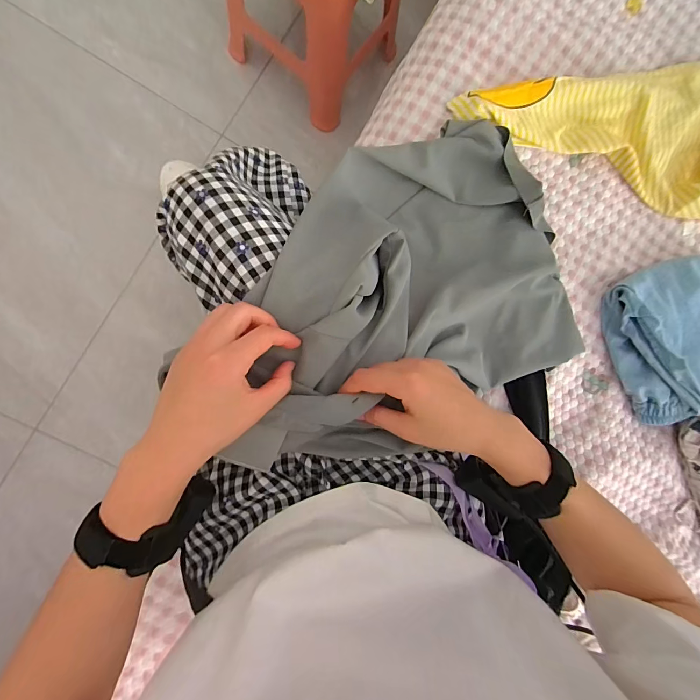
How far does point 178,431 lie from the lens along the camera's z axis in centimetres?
27.1

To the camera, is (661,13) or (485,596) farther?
(661,13)

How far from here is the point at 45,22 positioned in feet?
2.810

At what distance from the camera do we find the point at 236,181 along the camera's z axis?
0.347 meters

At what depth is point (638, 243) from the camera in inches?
21.73

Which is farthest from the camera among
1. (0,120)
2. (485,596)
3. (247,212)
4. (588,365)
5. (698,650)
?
(0,120)

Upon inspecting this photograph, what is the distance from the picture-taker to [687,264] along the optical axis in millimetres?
517

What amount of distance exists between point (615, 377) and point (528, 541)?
281 mm

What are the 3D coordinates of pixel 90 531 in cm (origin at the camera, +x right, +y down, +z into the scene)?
(-18.0, 12.6, 27.4)

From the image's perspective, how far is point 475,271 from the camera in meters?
0.471

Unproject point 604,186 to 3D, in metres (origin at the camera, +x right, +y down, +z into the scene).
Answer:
(0.398, -0.256, 0.536)

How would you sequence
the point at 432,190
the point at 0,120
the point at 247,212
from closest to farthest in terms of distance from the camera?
the point at 247,212 < the point at 432,190 < the point at 0,120

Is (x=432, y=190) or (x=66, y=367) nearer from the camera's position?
(x=432, y=190)

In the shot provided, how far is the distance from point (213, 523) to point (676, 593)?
404 mm

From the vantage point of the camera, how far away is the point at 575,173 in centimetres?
52.8

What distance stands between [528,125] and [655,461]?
544 millimetres

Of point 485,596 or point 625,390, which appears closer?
point 485,596

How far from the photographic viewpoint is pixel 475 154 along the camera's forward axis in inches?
18.53

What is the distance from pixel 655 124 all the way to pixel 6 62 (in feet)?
4.300

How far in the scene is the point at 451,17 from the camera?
1.679 ft

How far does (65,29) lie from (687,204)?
4.389 feet

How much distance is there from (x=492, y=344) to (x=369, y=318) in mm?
237

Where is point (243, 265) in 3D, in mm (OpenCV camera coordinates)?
(-91, -75, 322)
